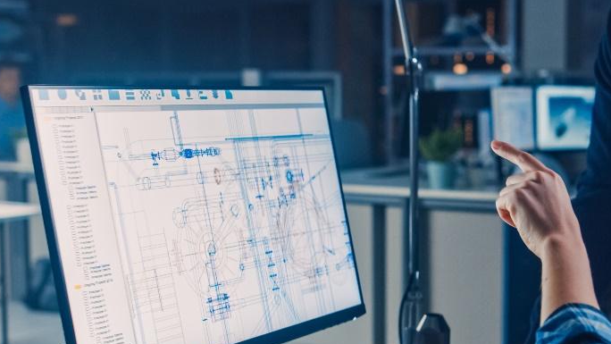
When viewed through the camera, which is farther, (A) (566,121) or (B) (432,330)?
(A) (566,121)

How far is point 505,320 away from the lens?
3721 millimetres

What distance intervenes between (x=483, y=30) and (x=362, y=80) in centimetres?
190

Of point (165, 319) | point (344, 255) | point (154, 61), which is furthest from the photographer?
point (154, 61)

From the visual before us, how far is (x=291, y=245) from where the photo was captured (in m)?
1.32

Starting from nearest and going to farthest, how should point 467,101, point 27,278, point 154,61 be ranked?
point 467,101
point 27,278
point 154,61

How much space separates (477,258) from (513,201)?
297cm

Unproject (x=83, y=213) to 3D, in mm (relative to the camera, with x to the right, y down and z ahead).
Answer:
(-225, 42, 1048)

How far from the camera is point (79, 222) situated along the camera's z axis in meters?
1.04

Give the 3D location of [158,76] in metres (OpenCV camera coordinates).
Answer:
(-1.25, -0.82, 8.82)

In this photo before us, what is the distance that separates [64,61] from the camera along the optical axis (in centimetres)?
1085

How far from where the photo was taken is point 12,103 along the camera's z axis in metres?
6.68

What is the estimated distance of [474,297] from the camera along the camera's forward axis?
3916 mm

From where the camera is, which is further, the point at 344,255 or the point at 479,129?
the point at 479,129

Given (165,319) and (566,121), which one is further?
(566,121)

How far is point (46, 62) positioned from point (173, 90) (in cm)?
995

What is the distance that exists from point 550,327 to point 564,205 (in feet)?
0.49

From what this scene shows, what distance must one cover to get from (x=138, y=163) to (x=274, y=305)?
28cm

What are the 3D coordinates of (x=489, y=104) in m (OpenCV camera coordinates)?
(0.82, -0.30, 4.43)

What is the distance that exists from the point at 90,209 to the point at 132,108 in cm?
13

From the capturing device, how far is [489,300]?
12.7 feet

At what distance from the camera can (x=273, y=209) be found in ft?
4.27

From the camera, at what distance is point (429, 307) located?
4040 millimetres
